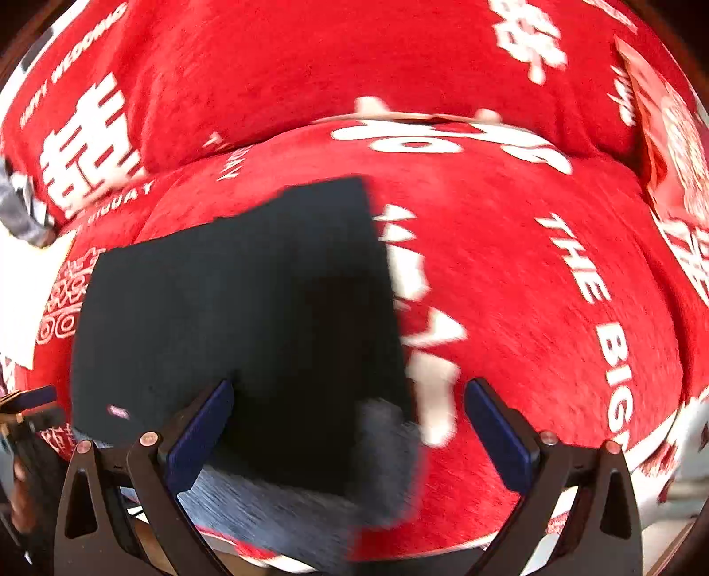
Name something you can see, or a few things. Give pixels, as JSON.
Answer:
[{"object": "red cushion", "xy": [664, 133]}, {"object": "white sheet", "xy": [26, 301]}]

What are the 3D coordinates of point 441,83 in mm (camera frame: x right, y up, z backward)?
(134, 317, -286)

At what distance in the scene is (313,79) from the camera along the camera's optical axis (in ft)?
0.936

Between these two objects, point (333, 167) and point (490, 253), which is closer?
point (490, 253)

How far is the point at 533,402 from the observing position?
5.61 inches

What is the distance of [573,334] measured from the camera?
15.8cm

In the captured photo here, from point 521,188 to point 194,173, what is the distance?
0.487m

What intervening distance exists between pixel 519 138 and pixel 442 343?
38.9cm

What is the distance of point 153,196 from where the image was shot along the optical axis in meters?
0.376

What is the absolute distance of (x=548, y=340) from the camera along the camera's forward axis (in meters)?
0.160

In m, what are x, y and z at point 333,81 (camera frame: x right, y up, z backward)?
(-0.021, 0.308, -0.291)

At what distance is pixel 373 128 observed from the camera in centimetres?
34.1

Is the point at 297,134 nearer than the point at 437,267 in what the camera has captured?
No

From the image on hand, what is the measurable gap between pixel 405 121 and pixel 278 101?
0.197 meters

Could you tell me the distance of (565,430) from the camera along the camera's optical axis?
5.07 inches

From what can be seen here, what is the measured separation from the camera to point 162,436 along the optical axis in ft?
0.215

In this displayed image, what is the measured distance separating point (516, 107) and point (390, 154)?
0.258 meters
